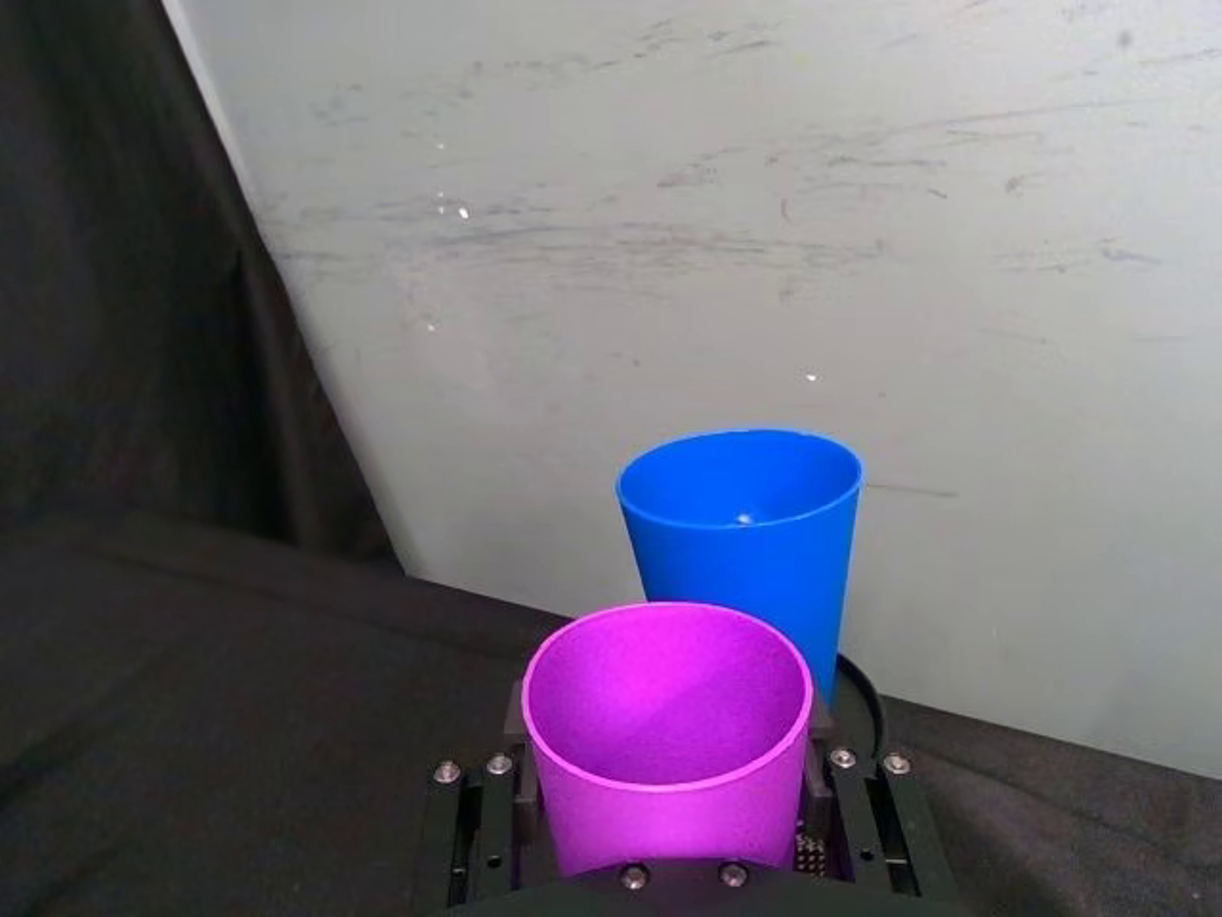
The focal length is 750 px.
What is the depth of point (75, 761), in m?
0.399
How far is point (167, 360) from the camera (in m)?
0.749
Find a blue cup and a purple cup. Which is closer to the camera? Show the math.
Blue cup: pixel (774, 526), depth ≈ 17.7 cm
Purple cup: pixel (663, 707), depth ≈ 15.3 cm
Depths: 15.3 < 17.7
Closer: purple cup
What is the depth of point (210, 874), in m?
0.324
